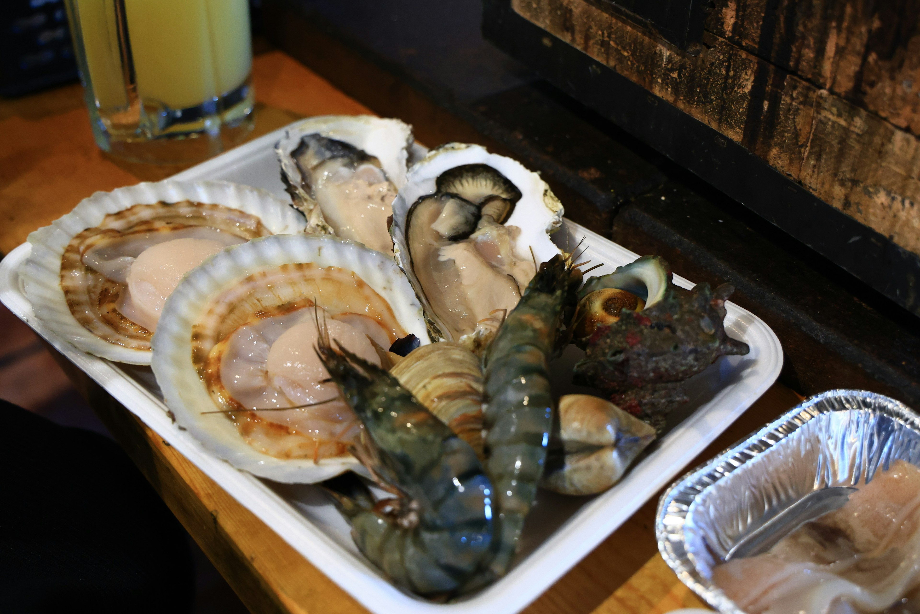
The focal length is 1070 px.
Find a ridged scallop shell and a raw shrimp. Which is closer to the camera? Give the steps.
Ridged scallop shell: at (94, 216), depth ≈ 52.1 cm
Raw shrimp: at (522, 398), depth ≈ 39.4 cm
Depths: 39.4 < 52.1
Answer: raw shrimp
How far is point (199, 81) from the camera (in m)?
0.606
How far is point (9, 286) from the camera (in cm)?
49.3
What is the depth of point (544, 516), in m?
0.410
